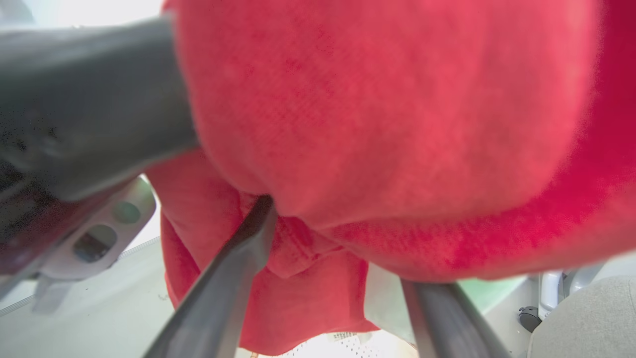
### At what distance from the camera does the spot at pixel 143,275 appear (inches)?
about 27.1 in

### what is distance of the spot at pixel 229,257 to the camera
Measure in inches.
about 2.9 in

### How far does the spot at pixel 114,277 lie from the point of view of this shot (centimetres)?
about 68.4 cm

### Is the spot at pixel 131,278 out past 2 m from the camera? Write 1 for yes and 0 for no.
0

